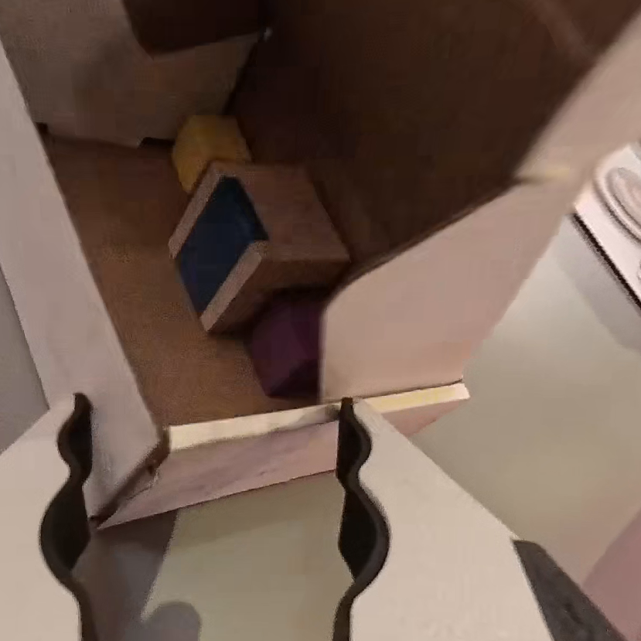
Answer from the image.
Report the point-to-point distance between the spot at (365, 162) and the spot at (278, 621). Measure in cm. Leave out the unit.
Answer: 13.1
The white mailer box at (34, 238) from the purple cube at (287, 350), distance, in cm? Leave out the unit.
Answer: 8.5
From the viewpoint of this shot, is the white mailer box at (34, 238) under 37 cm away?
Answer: Yes
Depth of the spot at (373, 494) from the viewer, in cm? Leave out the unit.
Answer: 9.9
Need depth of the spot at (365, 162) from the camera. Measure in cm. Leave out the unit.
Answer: 18.8
